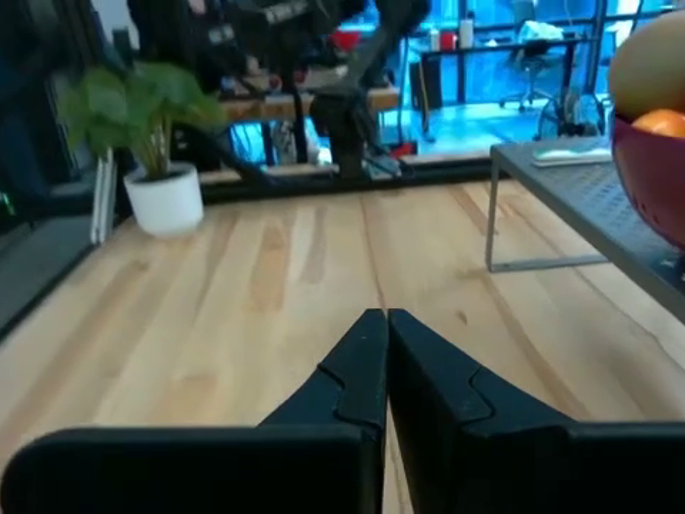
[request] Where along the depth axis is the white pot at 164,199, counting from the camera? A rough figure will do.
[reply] 61 centimeters
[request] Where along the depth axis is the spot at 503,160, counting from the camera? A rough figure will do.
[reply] 42 centimeters
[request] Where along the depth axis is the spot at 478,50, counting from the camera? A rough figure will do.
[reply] 407 centimeters
